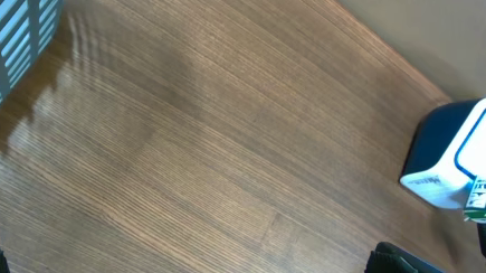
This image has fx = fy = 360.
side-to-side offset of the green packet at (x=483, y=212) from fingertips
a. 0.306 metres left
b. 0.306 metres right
b. 0.306 metres right
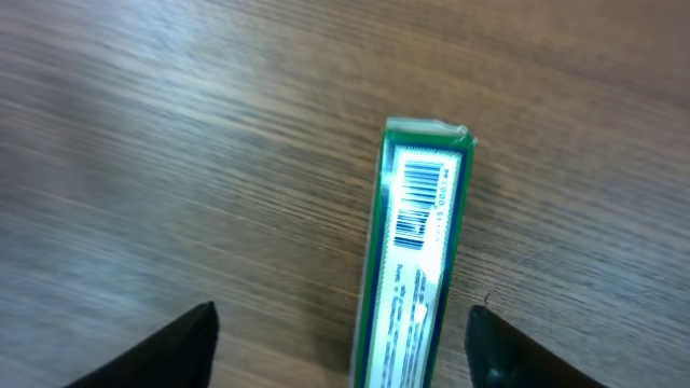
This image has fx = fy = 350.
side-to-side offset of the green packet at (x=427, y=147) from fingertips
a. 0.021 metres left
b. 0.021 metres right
b. 0.021 metres right
